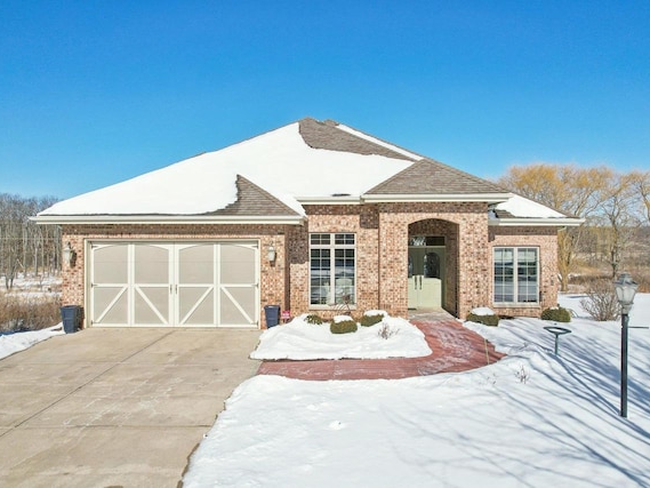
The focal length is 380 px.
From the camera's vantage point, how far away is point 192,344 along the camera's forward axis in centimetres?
894

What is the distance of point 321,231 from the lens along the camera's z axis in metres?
11.4

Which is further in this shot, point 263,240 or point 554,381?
point 263,240

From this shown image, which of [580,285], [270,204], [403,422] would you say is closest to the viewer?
[403,422]

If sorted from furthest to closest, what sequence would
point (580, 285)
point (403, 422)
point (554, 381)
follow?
point (580, 285) → point (554, 381) → point (403, 422)

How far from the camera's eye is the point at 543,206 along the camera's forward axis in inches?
512

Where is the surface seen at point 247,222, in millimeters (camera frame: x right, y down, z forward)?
(-2109, -591, 10201)

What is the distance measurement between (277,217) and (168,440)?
6.39 meters

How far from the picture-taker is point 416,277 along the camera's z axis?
13062mm

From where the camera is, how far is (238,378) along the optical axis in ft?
21.6

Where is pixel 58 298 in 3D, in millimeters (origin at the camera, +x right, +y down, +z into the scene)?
(-10826, 2227, 15254)

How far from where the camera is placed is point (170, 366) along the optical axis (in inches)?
290

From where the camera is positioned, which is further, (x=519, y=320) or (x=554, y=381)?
(x=519, y=320)

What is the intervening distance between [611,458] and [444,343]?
4.58 m

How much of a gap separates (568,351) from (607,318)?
4.60 meters

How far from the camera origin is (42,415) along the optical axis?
17.3ft

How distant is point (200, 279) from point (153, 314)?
5.52 ft

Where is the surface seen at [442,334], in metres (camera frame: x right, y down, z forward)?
(2.93, 2.25, 9.41)

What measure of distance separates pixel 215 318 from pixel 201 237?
230 cm

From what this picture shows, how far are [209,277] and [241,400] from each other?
5.56 m

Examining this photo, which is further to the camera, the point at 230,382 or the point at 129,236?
the point at 129,236

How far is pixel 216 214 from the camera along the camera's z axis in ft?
33.2

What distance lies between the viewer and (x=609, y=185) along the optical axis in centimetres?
3191
